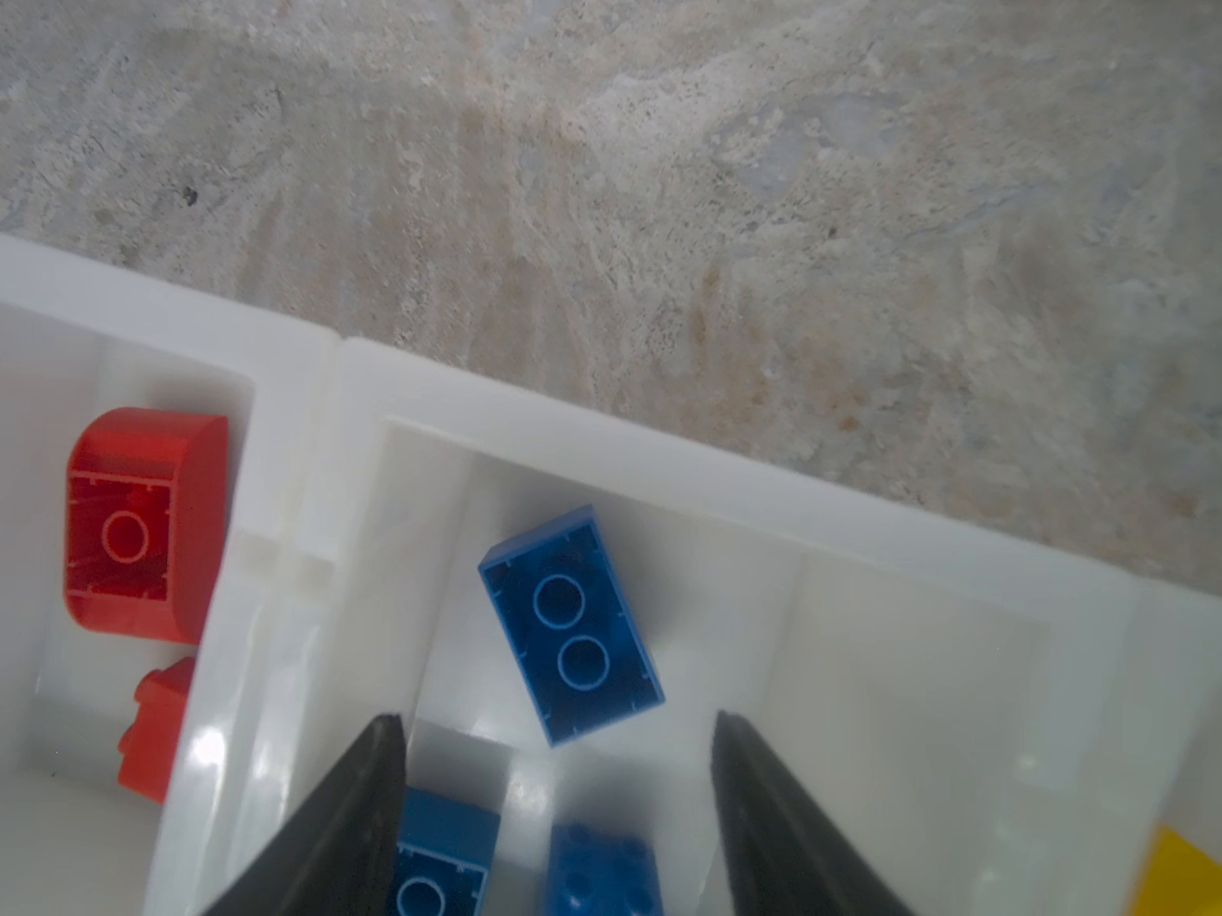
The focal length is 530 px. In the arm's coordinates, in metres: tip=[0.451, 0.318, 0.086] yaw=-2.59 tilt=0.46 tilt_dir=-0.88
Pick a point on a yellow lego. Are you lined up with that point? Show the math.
Yellow lego: pixel (1183, 888)
Spot straight below the gripper: (567, 650)
Offset right in the image ≈ 0.146 m
Offset up in the image ≈ -0.049 m
Image right, in the arm's axes = (cos(yaw), sin(yaw)) = (cos(-2.59), sin(-2.59)) = (-0.852, -0.524)
Image up, in the arm's axes = (-sin(yaw), cos(yaw)) = (0.524, -0.852)
Move = offset right × image right + offset up × image up = 0.146 × (-0.852, -0.524) + (-0.049) × (0.524, -0.852) = (-0.150, -0.035) m
New position = tip + move = (0.451, 0.318) + (-0.150, -0.035) = (0.301, 0.283) m
Length of the move = √((-0.150)² + (-0.035)²) = 0.154 m
Lined up (within 0.02 m)? 0.154 ≥ 0.02, so no
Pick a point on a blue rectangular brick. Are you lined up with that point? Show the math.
Blue rectangular brick: pixel (600, 874)
Spot straight below the gripper: (567, 650)
Offset right in the image ≈ 0.008 m
Offset up in the image ≈ -0.059 m
Image right, in the arm's axes = (cos(yaw), sin(yaw)) = (cos(-2.59), sin(-2.59)) = (-0.852, -0.524)
Image up, in the arm's axes = (-sin(yaw), cos(yaw)) = (0.524, -0.852)
Move = offset right × image right + offset up × image up = 0.008 × (-0.852, -0.524) + (-0.059) × (0.524, -0.852) = (-0.038, 0.046) m
New position = tip + move = (0.451, 0.318) + (-0.038, 0.046) = (0.413, 0.364) m
Length of the move = √((-0.038)² + 0.046²) = 0.060 m
Lined up (within 0.02 m)? 0.060 ≥ 0.02, so no
